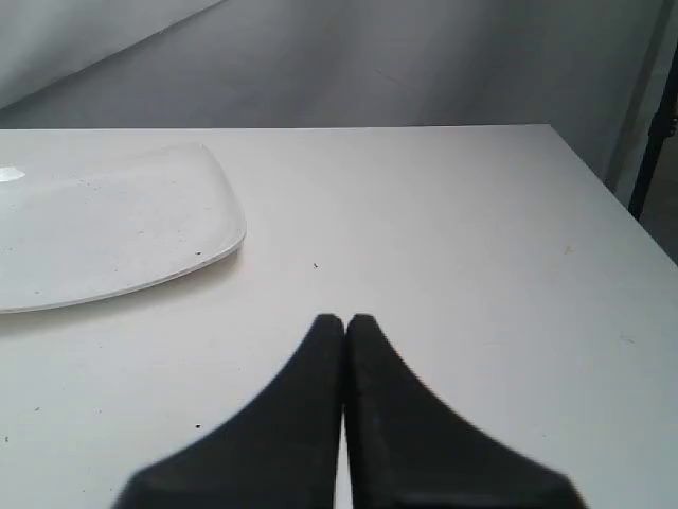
Is the gripper more to the left than the plate at <107, 227> is? True or false? False
How far ahead, along the approach direction, is the plate at <107, 227> from the gripper fingers? Answer in a sentence. Counting only the direction the gripper points, the plate at <107, 227> is ahead of the jaw tips by 13.6 inches.
